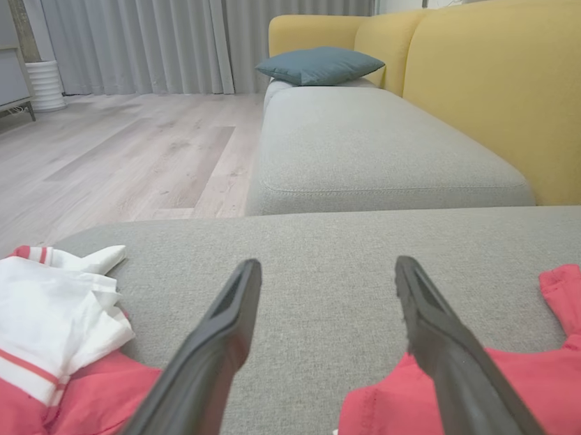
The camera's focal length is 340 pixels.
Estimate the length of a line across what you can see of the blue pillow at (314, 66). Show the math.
Actual span ≈ 65.0 cm
Edges: (257, 66), (383, 66)
Span in the image = 383 - 257 = 126 px
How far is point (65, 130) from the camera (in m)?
2.160
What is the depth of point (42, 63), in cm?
249.8
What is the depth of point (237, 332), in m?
0.079
